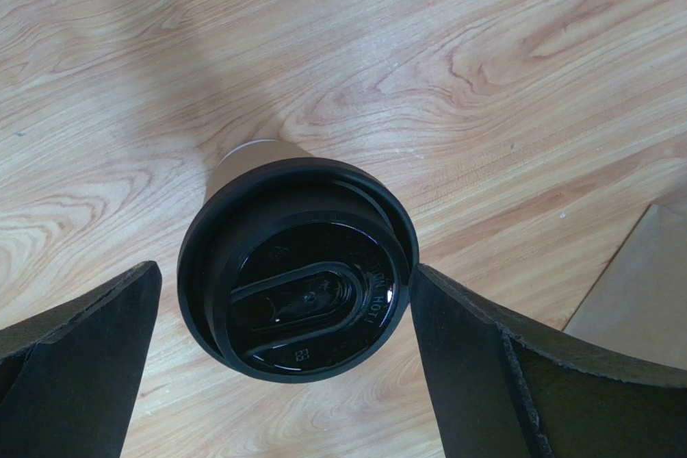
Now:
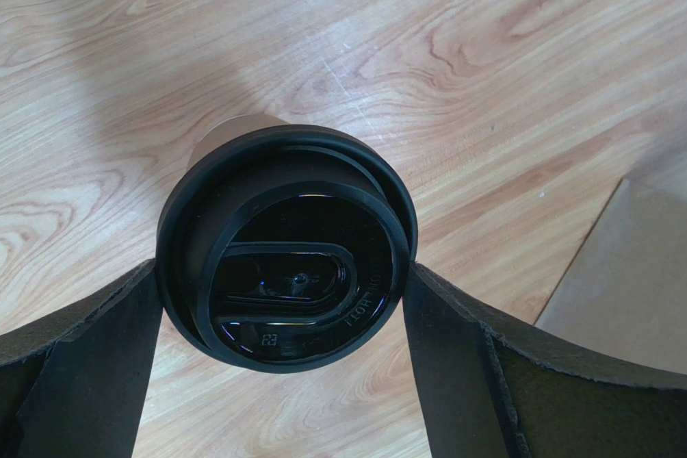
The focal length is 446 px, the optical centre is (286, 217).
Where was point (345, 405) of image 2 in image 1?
[354, 409]
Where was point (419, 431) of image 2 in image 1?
[428, 443]
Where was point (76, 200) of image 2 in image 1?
[109, 195]
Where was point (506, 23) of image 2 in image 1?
[528, 44]
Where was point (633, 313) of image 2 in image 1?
[653, 342]
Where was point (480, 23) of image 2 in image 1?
[501, 44]
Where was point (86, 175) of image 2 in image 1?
[118, 173]
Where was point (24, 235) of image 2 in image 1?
[61, 224]
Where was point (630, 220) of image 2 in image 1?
[656, 247]
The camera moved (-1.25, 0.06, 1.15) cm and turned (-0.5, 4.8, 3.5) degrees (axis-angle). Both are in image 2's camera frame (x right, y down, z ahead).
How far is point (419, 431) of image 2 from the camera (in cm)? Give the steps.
Match in image 1: (428, 443)
Lens distortion: small
Corrected for the turn = (428, 443) rotated by (0.5, -4.8, -3.5) degrees = (400, 425)
Disparity in x = 400 - 419 = -19 px
Pixels from centre = 400 - 286 = 114 px
Depth = (focal length * move right - pixels from centre * move ahead) / disparity = (446 * (-1.25) - 114 * 1.15) / (-19) = (-557.5 - 131.1) / (-19) = -688.6 / (-19) = 36.2 cm
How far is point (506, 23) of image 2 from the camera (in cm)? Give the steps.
Match in image 1: (528, 44)
Lens distortion: small
Corrected for the turn = (528, 44) rotated by (0.5, -4.8, -3.5) degrees = (472, 34)
Disparity in x = 472 - 506 = -34 px
Pixels from centre = 472 - 286 = 186 px
Depth = (focal length * move right - pixels from centre * move ahead) / disparity = (446 * (-1.25) - 186 * 1.15) / (-34) = (-557.5 - 213.9) / (-34) = -771.4 / (-34) = 22.7 cm
